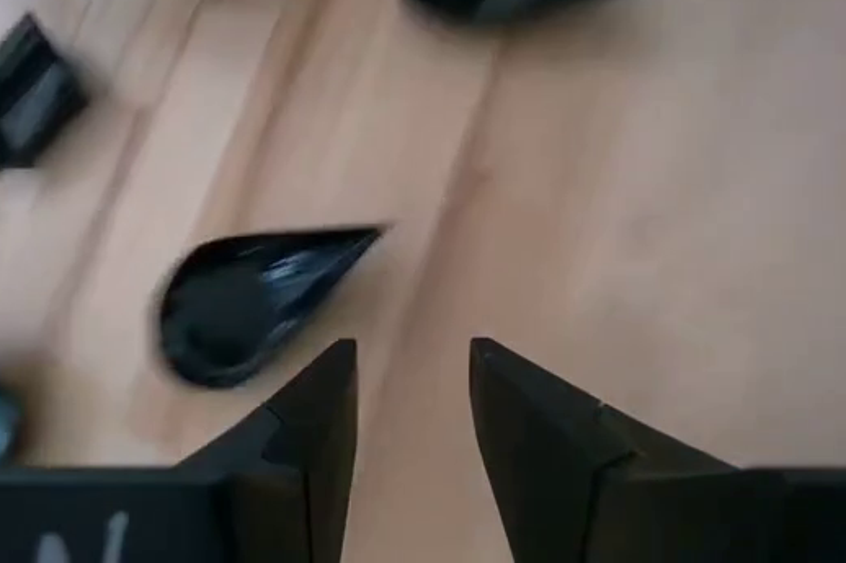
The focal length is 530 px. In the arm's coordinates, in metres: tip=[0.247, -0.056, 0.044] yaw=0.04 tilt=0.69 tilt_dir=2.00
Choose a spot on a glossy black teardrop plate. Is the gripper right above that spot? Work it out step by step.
Glossy black teardrop plate: at (250, 284)
Going straight down, the gripper lands at: (458, 386)
Offset right in the picture: about -0.068 m
Offset up in the picture: about 0.035 m
Picture right, in the arm's axes = (cos(yaw), sin(yaw)) = (cos(0.04), sin(0.04)) = (0.999, 0.040)
Picture up, in the arm's axes = (-sin(yaw), cos(yaw)) = (-0.040, 0.999)
Move = offset right * picture right + offset up * picture up = -0.068 * (0.999, 0.040) + 0.035 * (-0.040, 0.999) = (-0.069, 0.032) m
New position = tip + move = (0.247, -0.056) + (-0.069, 0.032) = (0.178, -0.024) m
Length of the move = sqrt((-0.069)^2 + 0.032^2) = 0.076 m
Lined up (within 0.02 m)? 0.076 >= 0.02, so no
